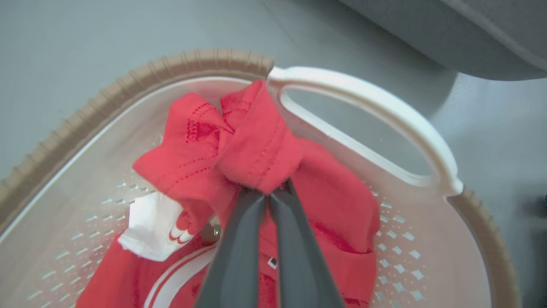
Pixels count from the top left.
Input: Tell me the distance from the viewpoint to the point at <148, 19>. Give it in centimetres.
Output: About 28.9 cm
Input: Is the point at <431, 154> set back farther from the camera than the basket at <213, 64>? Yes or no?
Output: No
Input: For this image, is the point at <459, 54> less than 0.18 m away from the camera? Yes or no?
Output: No
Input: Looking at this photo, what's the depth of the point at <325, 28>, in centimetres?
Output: About 33.5 cm
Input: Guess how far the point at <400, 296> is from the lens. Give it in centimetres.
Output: About 14.0 cm
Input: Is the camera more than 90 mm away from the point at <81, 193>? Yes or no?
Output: Yes
